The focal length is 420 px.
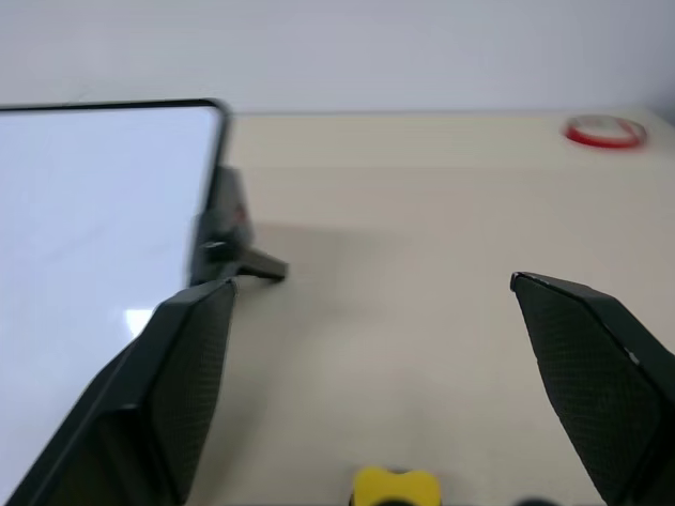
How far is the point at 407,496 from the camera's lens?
153 millimetres

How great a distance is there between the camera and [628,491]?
0.067 m

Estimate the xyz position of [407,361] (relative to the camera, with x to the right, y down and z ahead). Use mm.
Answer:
(40, 62, 242)

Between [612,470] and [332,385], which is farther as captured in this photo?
[332,385]

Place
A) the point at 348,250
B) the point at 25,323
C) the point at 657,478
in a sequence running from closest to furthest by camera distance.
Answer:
the point at 657,478
the point at 25,323
the point at 348,250

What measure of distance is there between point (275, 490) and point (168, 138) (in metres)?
0.173

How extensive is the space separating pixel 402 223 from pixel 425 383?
0.169m

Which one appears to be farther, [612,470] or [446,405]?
[446,405]

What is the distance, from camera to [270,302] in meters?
0.287

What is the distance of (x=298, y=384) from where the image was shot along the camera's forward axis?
0.752 feet

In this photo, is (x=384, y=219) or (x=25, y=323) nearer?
(x=25, y=323)

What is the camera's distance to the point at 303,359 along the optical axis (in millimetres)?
243

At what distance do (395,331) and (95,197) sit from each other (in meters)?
0.182

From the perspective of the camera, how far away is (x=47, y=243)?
198mm

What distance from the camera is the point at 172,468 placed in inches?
2.56

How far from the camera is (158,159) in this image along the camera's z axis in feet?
0.672

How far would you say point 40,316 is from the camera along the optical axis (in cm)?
18.7

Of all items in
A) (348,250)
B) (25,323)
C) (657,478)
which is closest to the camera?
(657,478)

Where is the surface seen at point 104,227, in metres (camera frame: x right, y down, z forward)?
(-0.110, -0.012, 0.197)

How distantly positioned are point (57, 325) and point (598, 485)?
20.4 cm

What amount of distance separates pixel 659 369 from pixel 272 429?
0.180 meters

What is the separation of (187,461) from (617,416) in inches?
2.80

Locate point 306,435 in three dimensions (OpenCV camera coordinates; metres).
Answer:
(-0.015, 0.089, 0.204)
